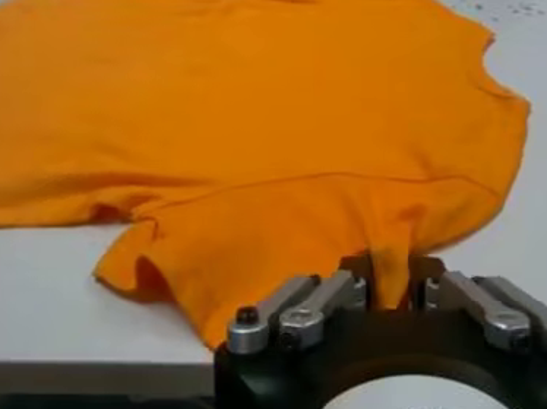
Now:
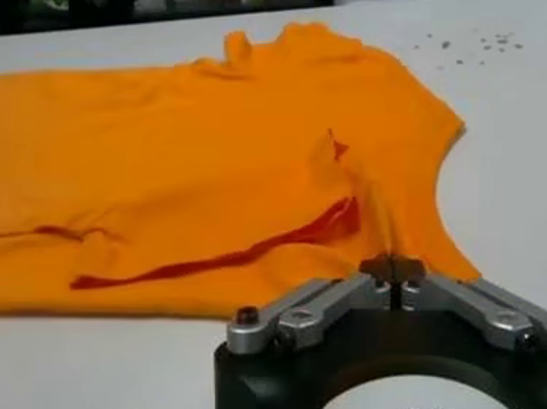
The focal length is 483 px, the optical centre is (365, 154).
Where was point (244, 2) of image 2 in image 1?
out of view
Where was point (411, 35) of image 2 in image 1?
out of view
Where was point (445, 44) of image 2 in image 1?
[479, 7]
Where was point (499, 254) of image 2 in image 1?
out of view
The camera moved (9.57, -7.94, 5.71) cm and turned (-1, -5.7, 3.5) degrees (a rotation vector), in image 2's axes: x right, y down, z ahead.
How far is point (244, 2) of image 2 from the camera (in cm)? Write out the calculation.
In image 1: out of view, so can't triangulate
Estimated depth: about 173.5 cm
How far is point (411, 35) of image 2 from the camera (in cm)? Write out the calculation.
In image 1: out of view, so can't triangulate
Estimated depth: about 51.0 cm
